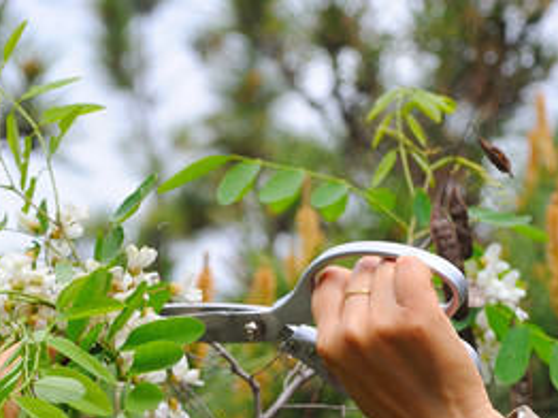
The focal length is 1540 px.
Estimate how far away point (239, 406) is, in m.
1.457
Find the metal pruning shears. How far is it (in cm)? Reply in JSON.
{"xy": [299, 306], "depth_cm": 91.1}
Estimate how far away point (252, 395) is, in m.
1.406
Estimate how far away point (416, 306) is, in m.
0.778
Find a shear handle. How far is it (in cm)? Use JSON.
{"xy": [371, 248], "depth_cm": 84.9}
